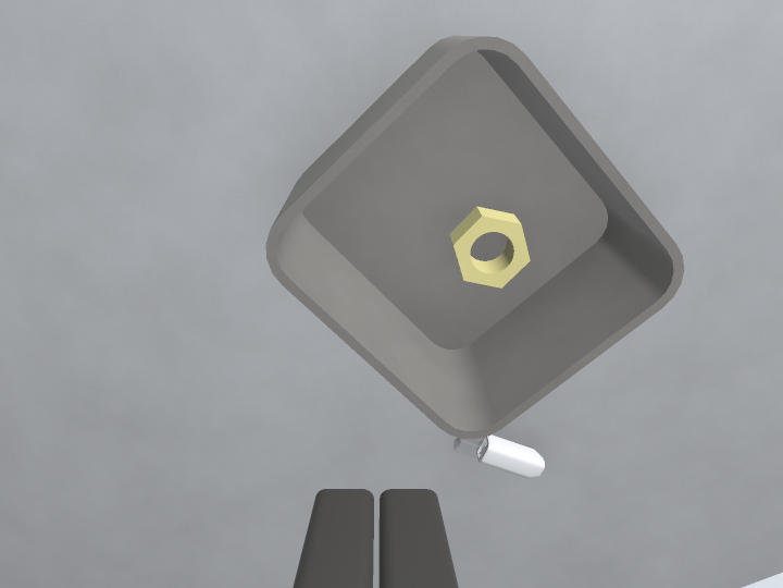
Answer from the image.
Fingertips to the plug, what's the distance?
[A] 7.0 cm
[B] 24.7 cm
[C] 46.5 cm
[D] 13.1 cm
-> [B] 24.7 cm
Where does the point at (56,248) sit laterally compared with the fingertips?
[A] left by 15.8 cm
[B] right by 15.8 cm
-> [A] left by 15.8 cm
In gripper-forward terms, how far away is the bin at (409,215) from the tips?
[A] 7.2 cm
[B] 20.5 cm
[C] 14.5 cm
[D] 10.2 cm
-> [B] 20.5 cm
